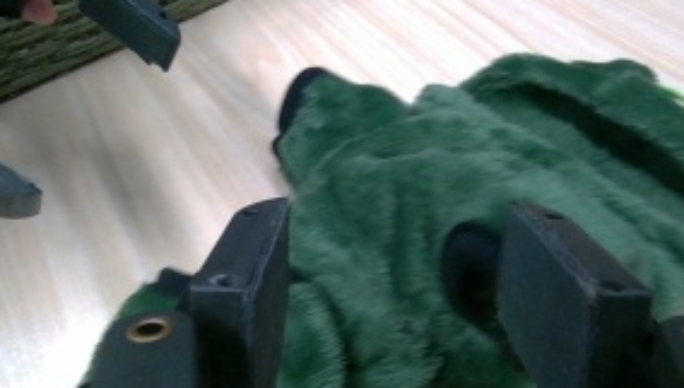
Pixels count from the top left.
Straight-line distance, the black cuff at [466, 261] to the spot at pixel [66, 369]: 16.2 centimetres.
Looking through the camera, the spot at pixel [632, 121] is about 19.2 centimetres away.
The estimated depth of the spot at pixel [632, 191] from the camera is 19.2 centimetres.
